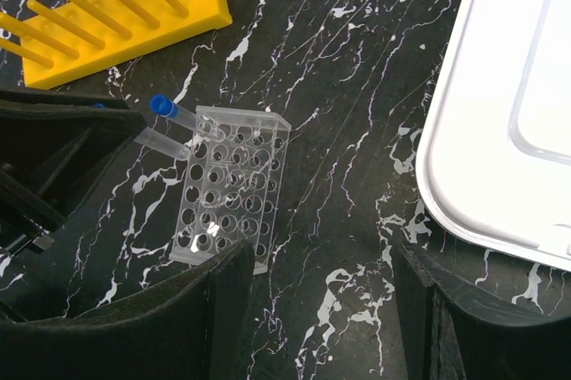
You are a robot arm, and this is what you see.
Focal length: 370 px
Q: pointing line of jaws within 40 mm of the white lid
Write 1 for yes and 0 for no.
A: 0
